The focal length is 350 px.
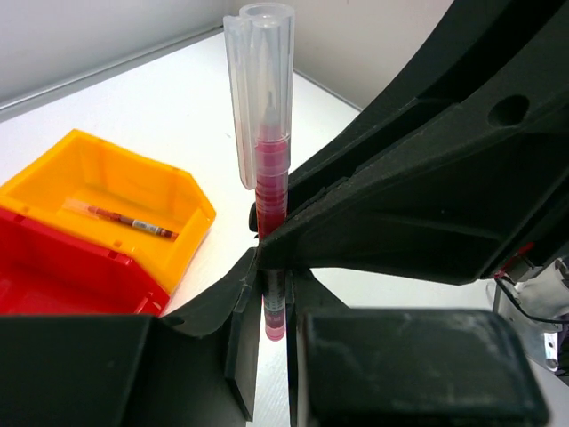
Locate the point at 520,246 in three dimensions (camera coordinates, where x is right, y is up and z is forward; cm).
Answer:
(7.6, -0.9, 11.2)

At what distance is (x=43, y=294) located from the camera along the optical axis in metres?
0.338

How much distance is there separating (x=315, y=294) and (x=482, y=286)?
51.9 centimetres

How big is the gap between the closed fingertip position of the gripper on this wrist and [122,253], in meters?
0.215

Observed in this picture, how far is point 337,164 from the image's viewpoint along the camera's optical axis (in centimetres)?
11.4

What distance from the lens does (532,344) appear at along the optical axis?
0.462 meters

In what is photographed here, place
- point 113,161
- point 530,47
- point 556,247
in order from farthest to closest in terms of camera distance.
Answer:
point 113,161 > point 556,247 > point 530,47

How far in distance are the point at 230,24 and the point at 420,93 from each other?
2.30 inches

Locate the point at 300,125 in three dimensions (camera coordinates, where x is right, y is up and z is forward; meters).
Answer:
(0.025, 0.168, 0.633)

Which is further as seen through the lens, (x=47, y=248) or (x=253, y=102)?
(x=47, y=248)

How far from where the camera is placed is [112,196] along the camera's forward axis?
42.6 cm

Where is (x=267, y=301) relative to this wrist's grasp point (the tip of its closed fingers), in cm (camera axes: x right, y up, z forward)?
(-0.2, -1.6, -1.5)

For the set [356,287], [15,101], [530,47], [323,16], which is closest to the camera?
[530,47]

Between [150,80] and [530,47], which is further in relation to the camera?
[150,80]

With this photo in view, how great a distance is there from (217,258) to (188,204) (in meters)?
0.074

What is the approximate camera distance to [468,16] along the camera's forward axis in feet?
0.328

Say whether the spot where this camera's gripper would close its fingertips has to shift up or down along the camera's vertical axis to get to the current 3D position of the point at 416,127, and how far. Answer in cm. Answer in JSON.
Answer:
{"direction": "up", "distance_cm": 4.5}

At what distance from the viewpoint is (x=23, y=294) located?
333 mm

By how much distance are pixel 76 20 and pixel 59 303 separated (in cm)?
44.9

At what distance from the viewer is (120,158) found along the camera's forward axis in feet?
1.261

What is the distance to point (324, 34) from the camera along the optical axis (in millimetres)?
738

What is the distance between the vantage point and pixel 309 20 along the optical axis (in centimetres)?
73.4

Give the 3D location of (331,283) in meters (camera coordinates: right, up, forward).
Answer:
(0.057, -0.084, 0.449)

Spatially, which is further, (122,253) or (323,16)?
(323,16)

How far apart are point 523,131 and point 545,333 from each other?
1.746 ft

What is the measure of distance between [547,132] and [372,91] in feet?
2.437

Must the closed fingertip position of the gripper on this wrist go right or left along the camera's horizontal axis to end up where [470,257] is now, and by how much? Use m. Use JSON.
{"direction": "right", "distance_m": 0.069}
